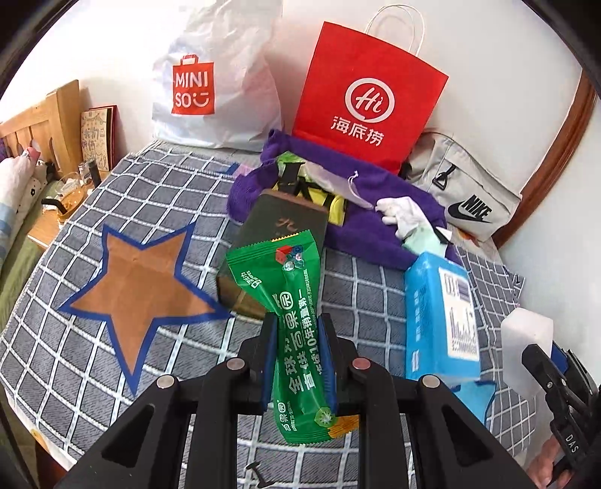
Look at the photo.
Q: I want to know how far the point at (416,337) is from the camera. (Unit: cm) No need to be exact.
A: 22 cm
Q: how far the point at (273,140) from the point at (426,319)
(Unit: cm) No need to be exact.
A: 34 cm
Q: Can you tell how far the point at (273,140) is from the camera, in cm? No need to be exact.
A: 35 cm
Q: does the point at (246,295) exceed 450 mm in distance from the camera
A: no
